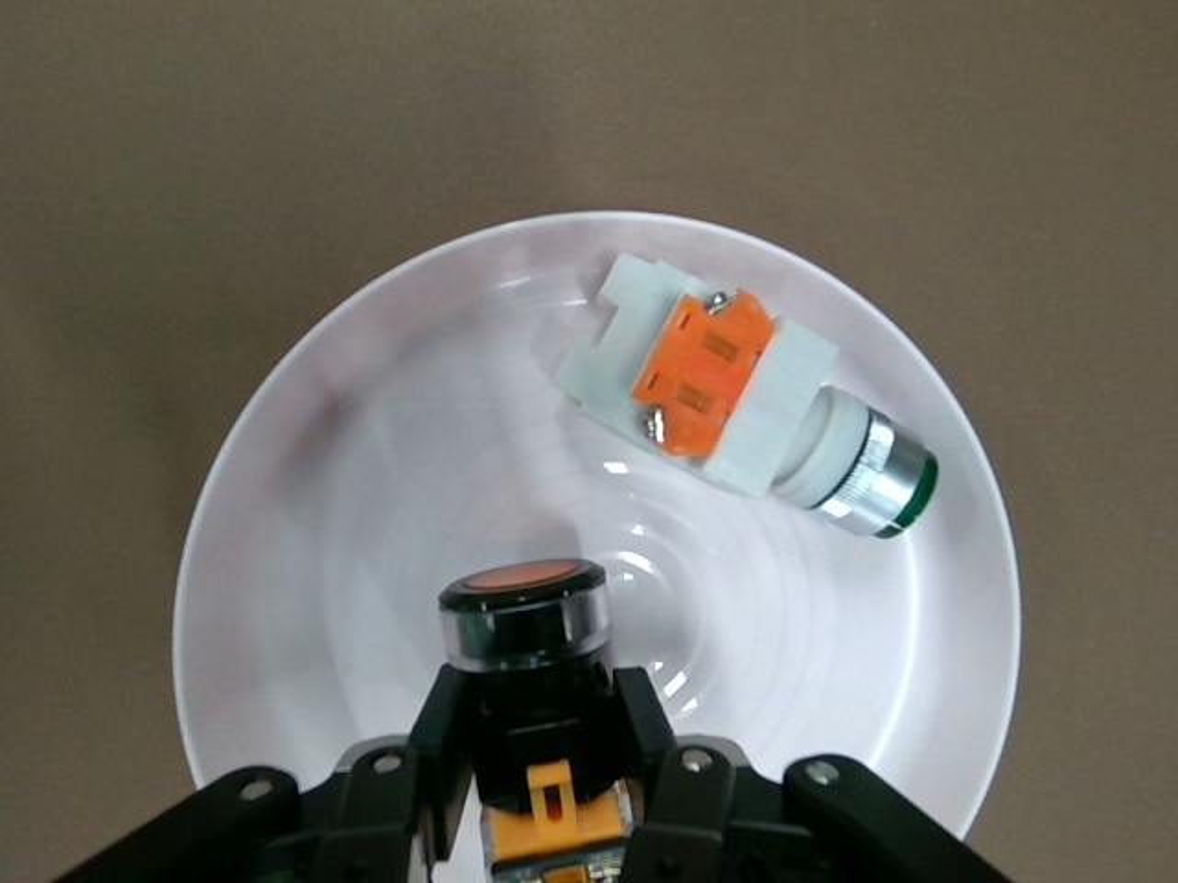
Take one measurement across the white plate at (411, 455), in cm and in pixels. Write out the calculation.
True size ≈ 17.5 cm
Edges: (206, 484), (1009, 538)
Size in pixels = √((1009 − 206)² + (538 − 484)²) = 805 px
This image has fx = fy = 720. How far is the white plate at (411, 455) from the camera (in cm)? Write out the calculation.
Depth = focal length × true size / size in pixels = 720 × 17.5 / 805 = 15.7 cm
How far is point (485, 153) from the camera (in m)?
0.166
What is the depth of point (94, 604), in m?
0.159
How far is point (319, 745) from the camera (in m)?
0.162
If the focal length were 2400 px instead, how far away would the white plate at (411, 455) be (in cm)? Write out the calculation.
Depth = focal length × true size / size in pixels = 2400 × 17.5 / 805 = 52.2 cm
